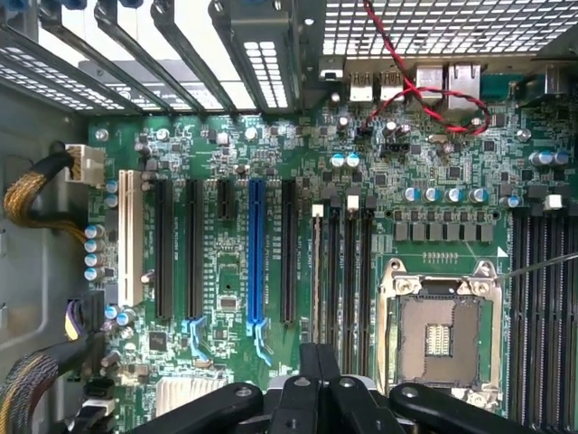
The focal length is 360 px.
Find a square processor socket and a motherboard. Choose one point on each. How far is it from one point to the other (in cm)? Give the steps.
Square processor socket: pixel (438, 325), depth ≈ 22.5 cm
Motherboard: pixel (251, 237), depth ≈ 22.3 cm
Difference across the image ≈ 13.1 cm
Depth difference = 22.5 - 22.3 = 0.2 cm
Distance = √(difference across the image² + depth difference²) = √(13.1² + 0.2²) = 13.1 cm
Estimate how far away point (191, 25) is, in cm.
12.7
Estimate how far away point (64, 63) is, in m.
0.16
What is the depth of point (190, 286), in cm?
22.7
